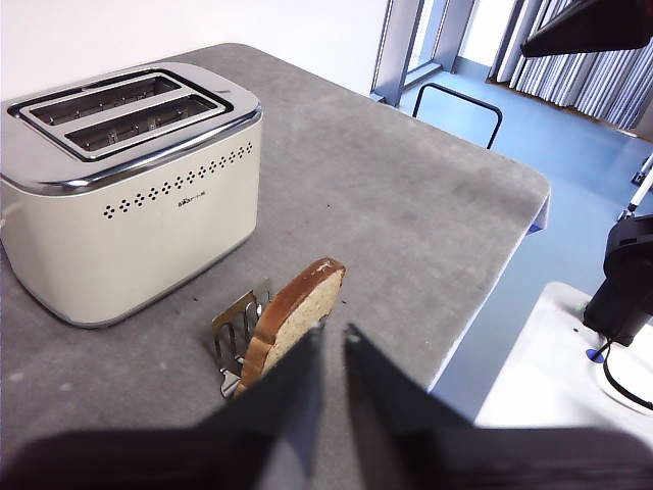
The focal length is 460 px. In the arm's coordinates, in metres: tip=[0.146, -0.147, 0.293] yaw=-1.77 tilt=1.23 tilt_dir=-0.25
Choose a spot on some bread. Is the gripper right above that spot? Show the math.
Bread: pixel (298, 311)
Going straight down, the gripper lands: below the picture
Error right in the picture ≈ -0.007 m
Error up in the picture ≈ 0.140 m
Picture right, in the arm's axes = (cos(yaw), sin(yaw)) = (cos(-1.77), sin(-1.77)) = (-0.198, -0.980)
Picture up, in the arm's axes = (-sin(yaw), cos(yaw)) = (0.980, -0.198)
Move = error right × picture right + error up × picture up = -0.007 × (-0.198, -0.980) + 0.140 × (0.980, -0.198) = (0.139, -0.021) m
New position = tip + move = (0.146, -0.147) + (0.139, -0.021) = (0.285, -0.168) m
Length of the move = √(0.139² + (-0.021)²) = 0.141 m
Lined up (within 0.02 m)? 0.141 ≥ 0.02, so no
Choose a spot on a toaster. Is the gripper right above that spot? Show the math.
Toaster: pixel (134, 195)
Going straight down, the gripper lands: below the picture
Error right in the picture ≈ -0.147 m
Error up in the picture ≈ 0.234 m
Picture right, in the arm's axes = (cos(yaw), sin(yaw)) = (cos(-1.77), sin(-1.77)) = (-0.198, -0.980)
Picture up, in the arm's axes = (-sin(yaw), cos(yaw)) = (0.980, -0.198)
Move = error right × picture right + error up × picture up = -0.147 × (-0.198, -0.980) + 0.234 × (0.980, -0.198) = (0.258, 0.098) m
New position = tip + move = (0.146, -0.147) + (0.258, 0.098) = (0.404, -0.049) m
Length of the move = √(0.258² + 0.098²) = 0.276 m
Lined up (within 0.02 m)? 0.276 ≥ 0.02, so no
